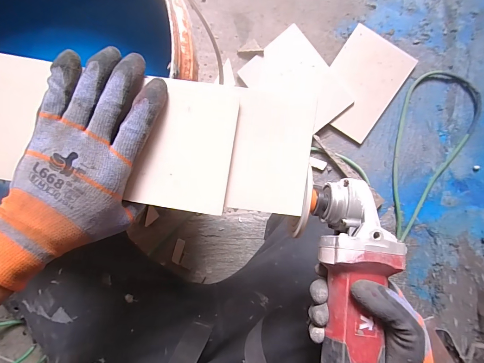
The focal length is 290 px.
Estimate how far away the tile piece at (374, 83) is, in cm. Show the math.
Endpoints: (389, 42), (333, 127)
Real span ≈ 21.1 cm
Span in the image = sqrt((389 - 333)^2 + (127 - 42)^2) = 102 px
Depth = focal length * real span / span in the image = 290 * 21.1 / 102 = 60.0 cm
